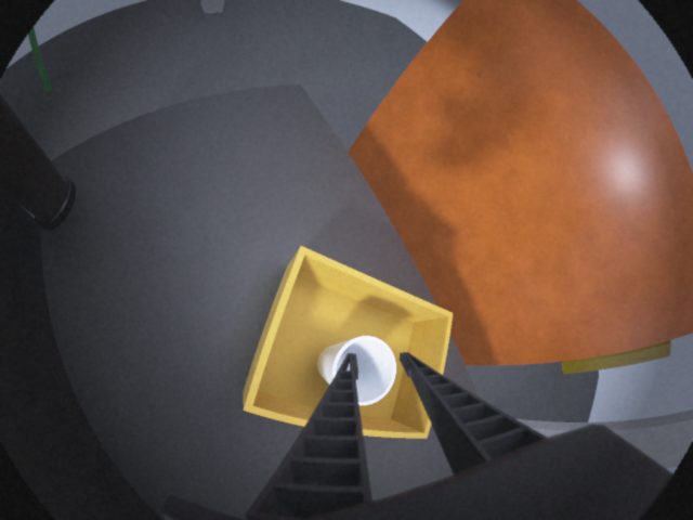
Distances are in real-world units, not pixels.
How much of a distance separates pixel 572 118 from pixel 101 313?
849 millimetres

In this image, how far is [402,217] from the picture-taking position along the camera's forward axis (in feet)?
2.671

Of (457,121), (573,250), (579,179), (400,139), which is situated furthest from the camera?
(400,139)

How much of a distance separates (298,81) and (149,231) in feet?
5.182

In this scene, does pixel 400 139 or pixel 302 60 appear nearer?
pixel 400 139

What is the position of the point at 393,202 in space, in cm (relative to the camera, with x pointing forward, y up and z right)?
(81.7, 20.1, 16.4)

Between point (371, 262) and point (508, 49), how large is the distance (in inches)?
22.45

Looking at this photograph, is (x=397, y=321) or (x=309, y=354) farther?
(x=397, y=321)

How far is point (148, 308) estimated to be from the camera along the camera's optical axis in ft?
0.725

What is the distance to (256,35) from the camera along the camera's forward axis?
4.432ft

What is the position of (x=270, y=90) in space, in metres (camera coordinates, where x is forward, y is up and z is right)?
(0.397, 0.347, -0.156)

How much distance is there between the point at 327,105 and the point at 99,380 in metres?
1.640

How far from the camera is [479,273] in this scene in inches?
25.40

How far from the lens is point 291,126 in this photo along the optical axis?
0.387m

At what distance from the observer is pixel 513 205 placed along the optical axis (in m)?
0.485

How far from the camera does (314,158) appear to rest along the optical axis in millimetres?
384

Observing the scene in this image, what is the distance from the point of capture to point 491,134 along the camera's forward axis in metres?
0.454
